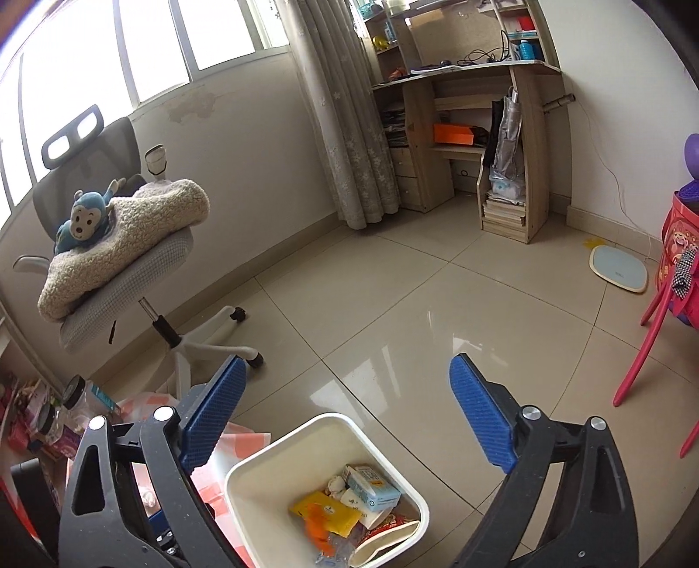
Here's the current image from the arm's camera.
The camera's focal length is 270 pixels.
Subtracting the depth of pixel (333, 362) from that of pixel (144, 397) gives -291 millimetres.
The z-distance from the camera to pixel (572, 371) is 482 millimetres.
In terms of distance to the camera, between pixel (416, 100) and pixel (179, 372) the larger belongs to pixel (416, 100).
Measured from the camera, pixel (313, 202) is 1409 millimetres away.
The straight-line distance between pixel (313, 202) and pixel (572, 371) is 1374 millimetres.
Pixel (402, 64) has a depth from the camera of 1147 millimetres.
